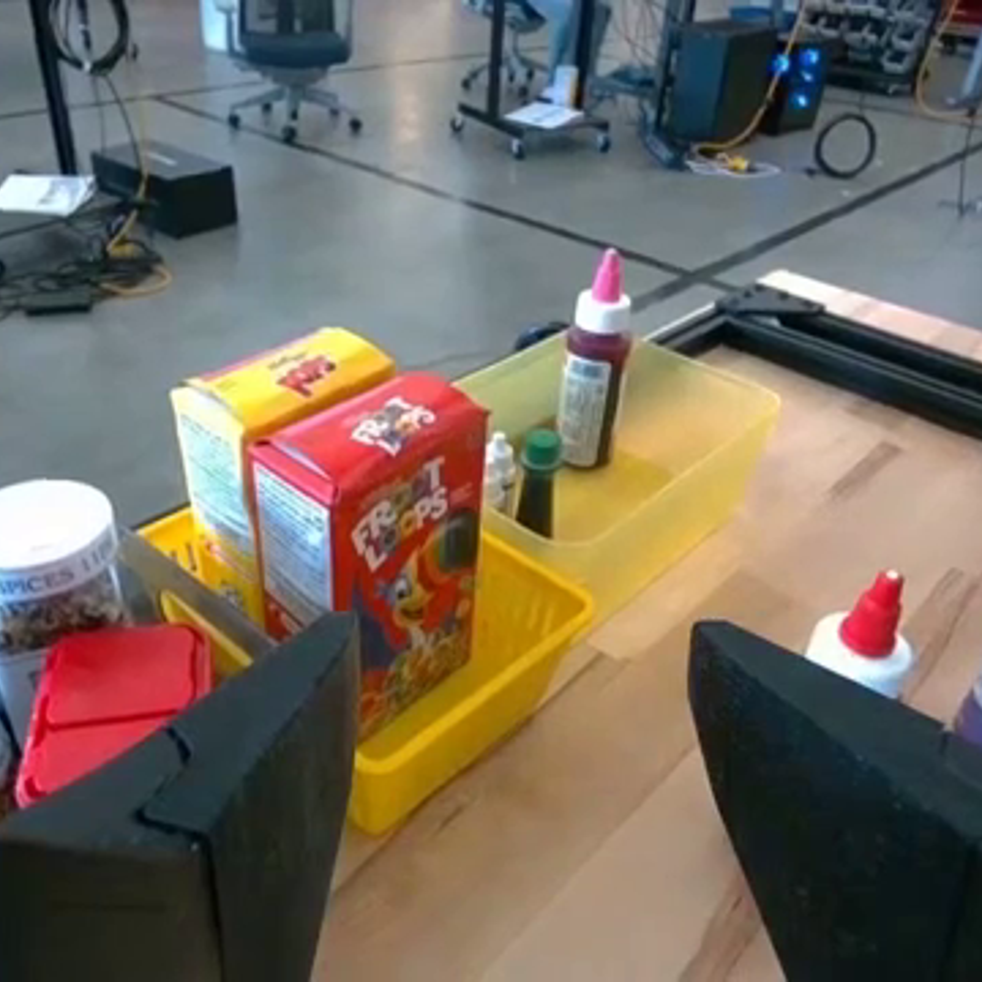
(1) Determine whether the small red-bodied bottle at (598, 336) is within 0.2 m of the end-effector fingertips.
Solution: no
(2) the spice jar at (36, 533) less than 0.12 m from the end effector fingertips
Solution: no
(3) Ignoring left-right and up-down, how far ahead of the fingers along the tool axis is the yellow tray at (533, 609)?
Solution: 0.208 m
(4) Where does the yellow tray at (533, 609) sit laterally compared with the fingertips?
Solution: right by 0.022 m
